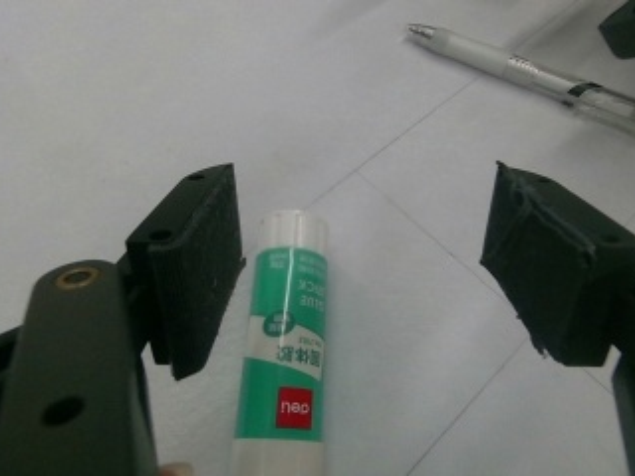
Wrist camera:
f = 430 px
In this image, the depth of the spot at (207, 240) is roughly 4 in.
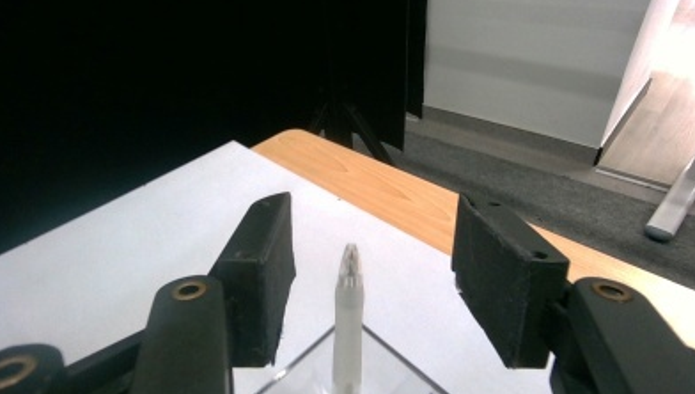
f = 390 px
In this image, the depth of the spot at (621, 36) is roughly 48 in.
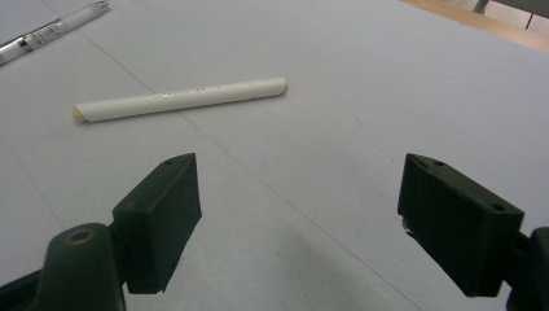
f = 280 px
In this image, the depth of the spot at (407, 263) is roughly 6 in.
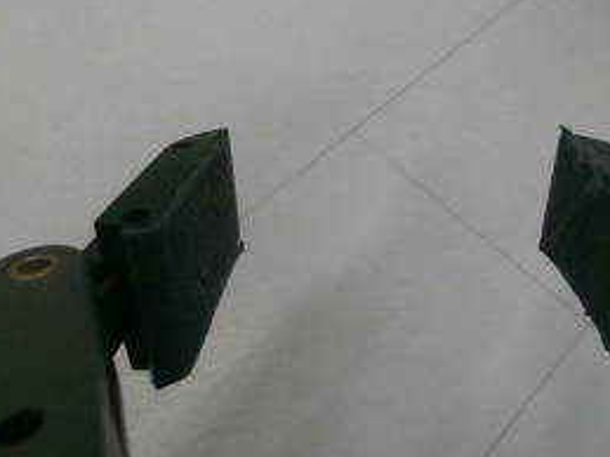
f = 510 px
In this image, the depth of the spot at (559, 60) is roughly 7 in.
